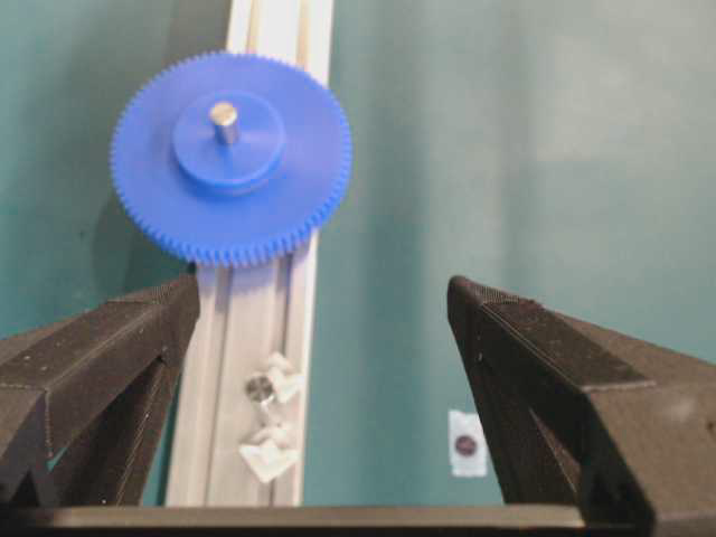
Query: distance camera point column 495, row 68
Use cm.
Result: 47.7 cm
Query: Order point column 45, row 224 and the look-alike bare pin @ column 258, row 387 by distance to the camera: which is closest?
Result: the look-alike bare pin @ column 258, row 387
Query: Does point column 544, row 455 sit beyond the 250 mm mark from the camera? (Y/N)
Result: N
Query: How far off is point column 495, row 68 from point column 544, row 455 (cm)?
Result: 39.2 cm
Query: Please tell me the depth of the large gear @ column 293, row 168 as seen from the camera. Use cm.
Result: 36.1 cm
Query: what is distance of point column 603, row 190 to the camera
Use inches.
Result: 17.0 in
